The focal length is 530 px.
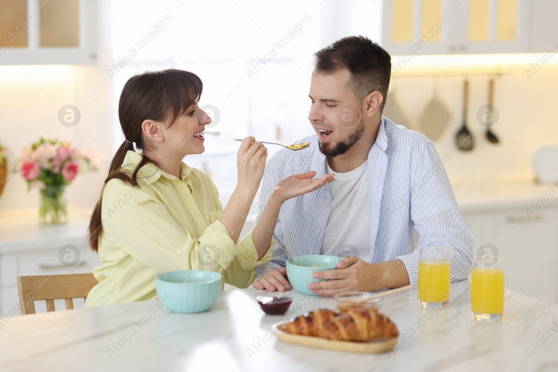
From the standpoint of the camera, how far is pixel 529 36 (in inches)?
133

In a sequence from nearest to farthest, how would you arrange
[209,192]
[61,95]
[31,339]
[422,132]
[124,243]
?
[31,339] < [124,243] < [209,192] < [61,95] < [422,132]

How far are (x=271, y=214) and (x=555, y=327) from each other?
0.81 meters

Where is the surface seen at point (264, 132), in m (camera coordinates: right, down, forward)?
(-0.09, -0.33, 3.28)

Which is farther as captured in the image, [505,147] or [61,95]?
[505,147]

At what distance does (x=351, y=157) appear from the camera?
1.91 meters

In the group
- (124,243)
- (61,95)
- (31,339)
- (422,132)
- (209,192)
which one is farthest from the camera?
(422,132)

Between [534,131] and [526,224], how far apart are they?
37.9 inches

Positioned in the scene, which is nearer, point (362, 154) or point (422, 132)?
point (362, 154)

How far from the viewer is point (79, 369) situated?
910 millimetres

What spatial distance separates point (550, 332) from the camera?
109cm

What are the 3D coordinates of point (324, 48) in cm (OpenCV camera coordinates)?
(16, -49, 191)

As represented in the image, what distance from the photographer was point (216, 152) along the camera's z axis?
318 centimetres

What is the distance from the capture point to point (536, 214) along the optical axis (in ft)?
10.5

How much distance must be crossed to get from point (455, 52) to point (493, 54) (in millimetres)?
353

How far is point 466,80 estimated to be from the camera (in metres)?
3.64

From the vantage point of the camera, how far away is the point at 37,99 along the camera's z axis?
285 cm

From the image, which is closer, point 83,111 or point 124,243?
point 124,243

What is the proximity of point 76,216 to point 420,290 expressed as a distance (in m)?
2.08

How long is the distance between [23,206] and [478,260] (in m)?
2.48

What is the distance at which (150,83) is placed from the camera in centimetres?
157

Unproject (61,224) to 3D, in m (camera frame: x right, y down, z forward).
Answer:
(-1.07, 0.19, 2.62)

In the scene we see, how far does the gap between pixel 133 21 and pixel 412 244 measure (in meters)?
1.98
